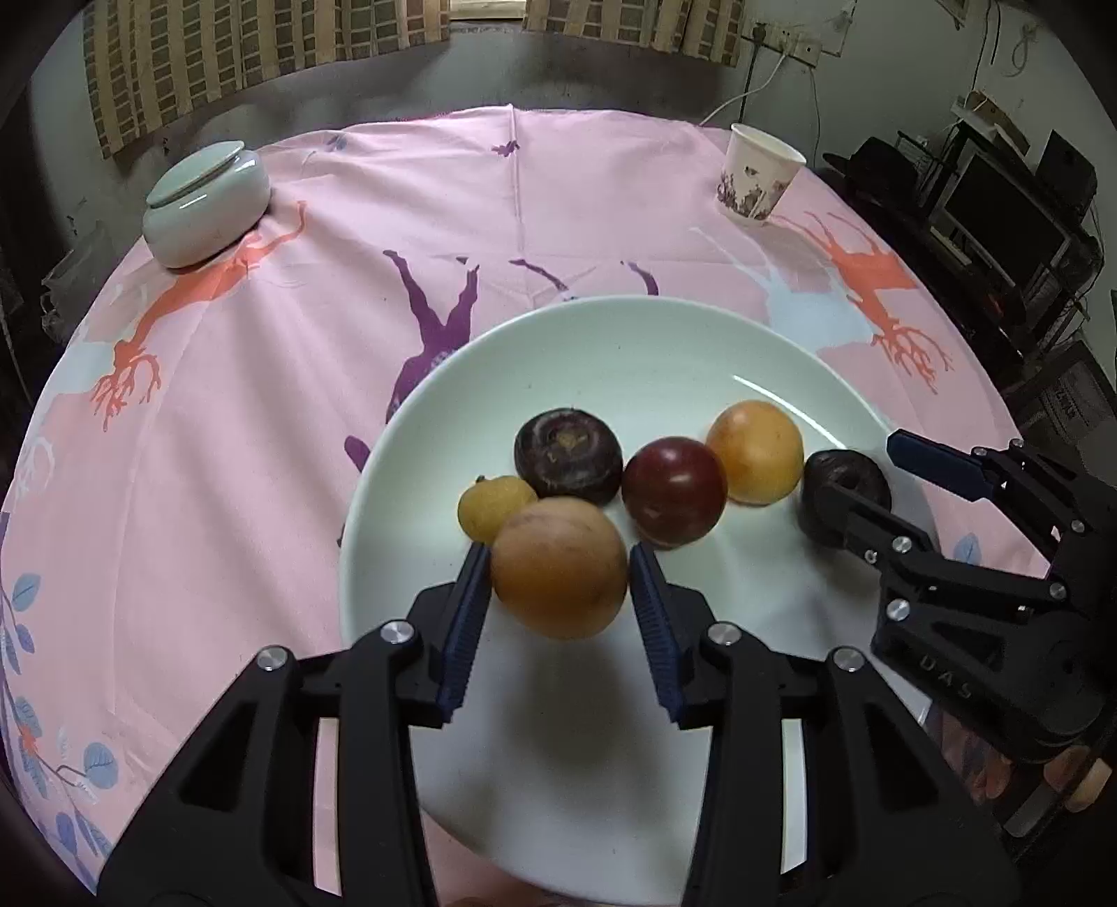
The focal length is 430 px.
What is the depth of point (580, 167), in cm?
34.7
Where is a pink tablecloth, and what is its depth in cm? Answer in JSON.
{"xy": [280, 419], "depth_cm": 18.2}
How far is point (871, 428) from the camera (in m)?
0.180
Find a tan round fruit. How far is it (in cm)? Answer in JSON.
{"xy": [559, 569], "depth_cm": 9.9}
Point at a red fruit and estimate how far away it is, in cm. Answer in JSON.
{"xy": [674, 499], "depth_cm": 14.2}
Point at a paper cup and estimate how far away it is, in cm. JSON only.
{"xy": [758, 178], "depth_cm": 28.3}
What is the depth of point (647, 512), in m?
0.147
